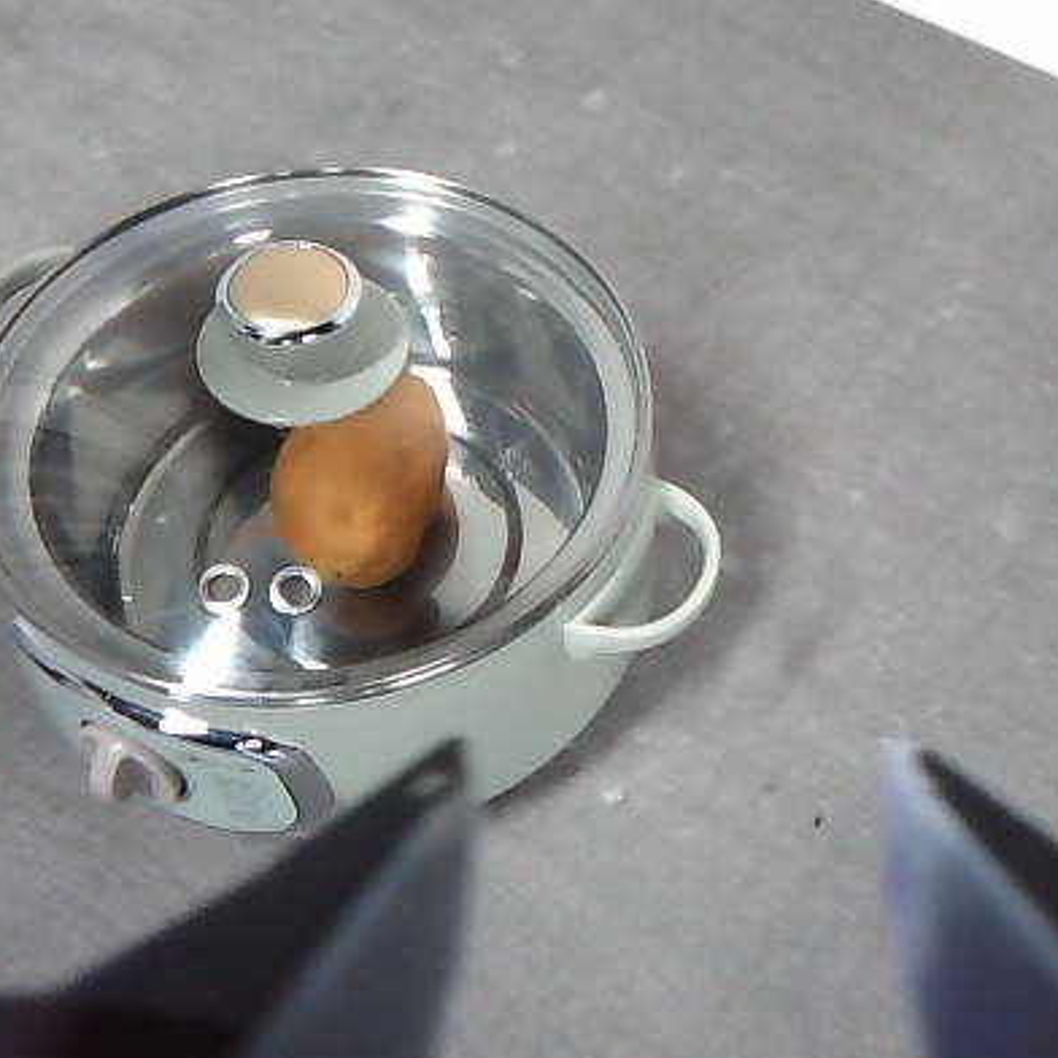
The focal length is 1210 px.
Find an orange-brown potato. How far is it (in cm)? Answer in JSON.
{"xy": [357, 481], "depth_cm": 46.2}
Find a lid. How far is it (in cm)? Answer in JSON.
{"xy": [257, 306], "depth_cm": 38.8}
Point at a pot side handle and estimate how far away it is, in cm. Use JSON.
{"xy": [592, 638], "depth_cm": 41.4}
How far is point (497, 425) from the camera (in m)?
0.52
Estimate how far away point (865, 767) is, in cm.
52.3
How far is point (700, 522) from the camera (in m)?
0.44
